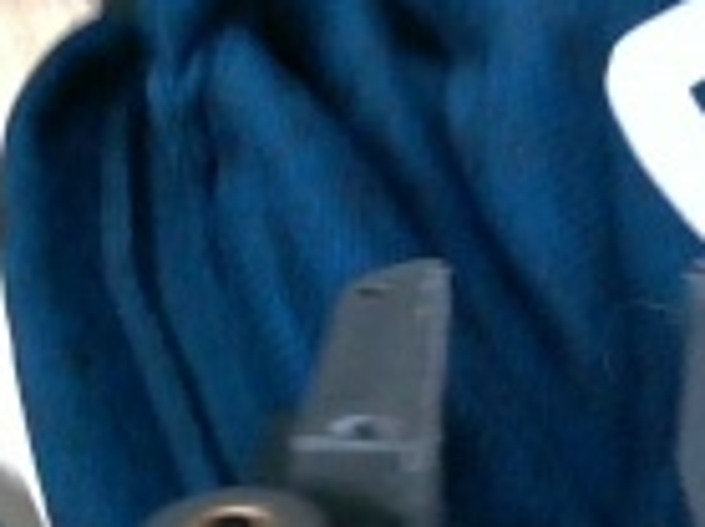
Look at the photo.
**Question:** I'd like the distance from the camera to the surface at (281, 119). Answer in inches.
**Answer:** 8 inches.

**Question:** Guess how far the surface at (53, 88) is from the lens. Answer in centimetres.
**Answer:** 23 centimetres.

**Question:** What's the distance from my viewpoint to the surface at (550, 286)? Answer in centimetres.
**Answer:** 18 centimetres.

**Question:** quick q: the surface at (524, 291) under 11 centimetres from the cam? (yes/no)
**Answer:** No.

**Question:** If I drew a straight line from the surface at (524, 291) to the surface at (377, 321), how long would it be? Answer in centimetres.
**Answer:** 9 centimetres.

